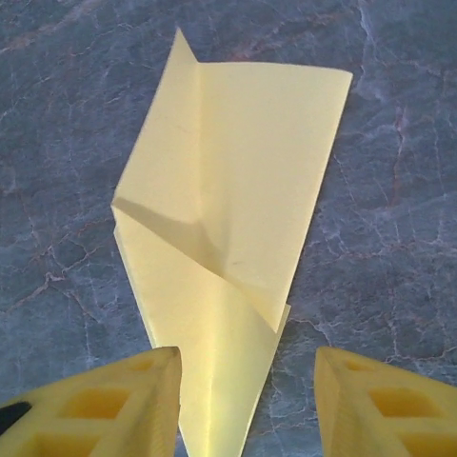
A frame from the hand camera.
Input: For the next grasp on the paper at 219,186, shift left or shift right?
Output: Left.
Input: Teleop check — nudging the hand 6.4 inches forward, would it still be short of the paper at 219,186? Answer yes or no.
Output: No.
